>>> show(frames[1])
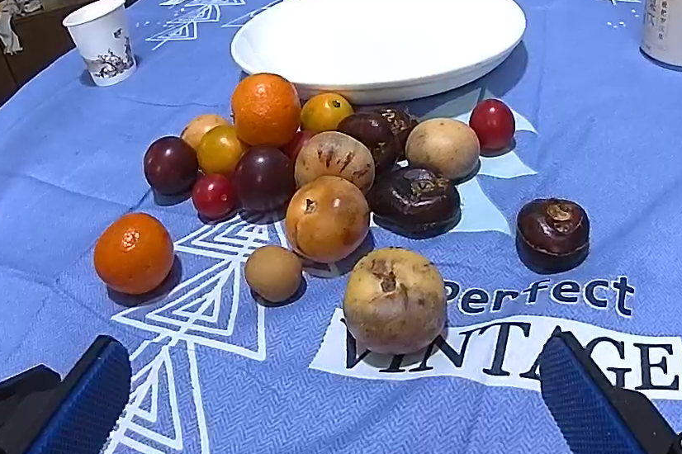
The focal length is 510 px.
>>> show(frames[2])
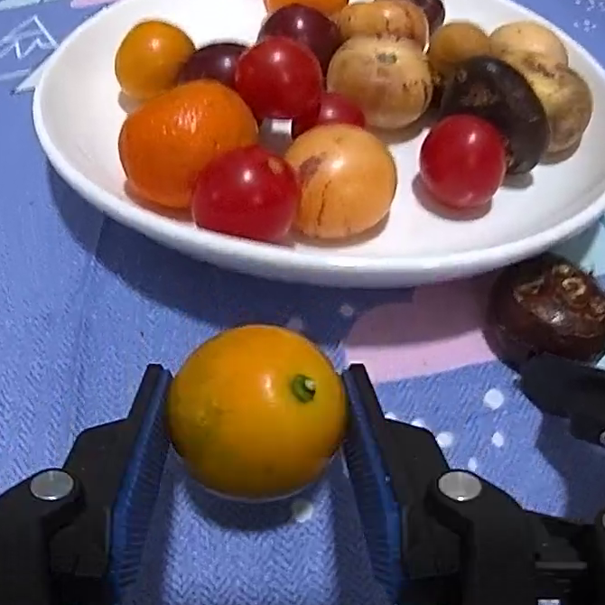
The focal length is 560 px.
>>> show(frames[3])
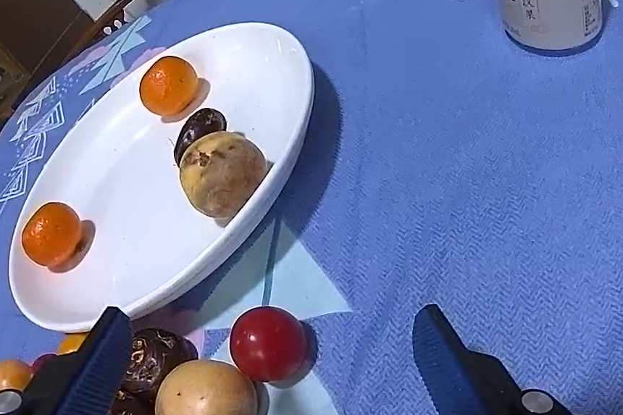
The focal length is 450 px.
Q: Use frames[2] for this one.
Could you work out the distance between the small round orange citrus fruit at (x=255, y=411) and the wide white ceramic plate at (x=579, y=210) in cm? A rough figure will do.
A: approx. 12 cm
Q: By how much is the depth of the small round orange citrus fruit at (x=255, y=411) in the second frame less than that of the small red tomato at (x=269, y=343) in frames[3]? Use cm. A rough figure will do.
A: 7 cm
